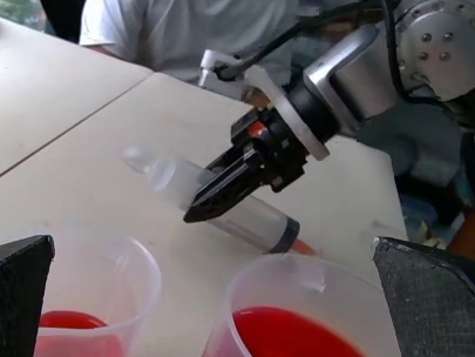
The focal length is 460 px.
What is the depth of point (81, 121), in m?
0.535
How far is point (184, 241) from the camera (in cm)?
37.4
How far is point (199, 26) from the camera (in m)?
0.976
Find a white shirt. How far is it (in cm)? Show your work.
Position in the image: (162, 5)
Opposite edges: (85, 7), (296, 11)
Size in the image = √((296 - 85)² + (11 - 7)²) = 211 px
Real size ≈ 46.6 cm
Distance from the camera = focal length · real size / size in the image = 460 · 46.6 / 211 = 101.6 cm
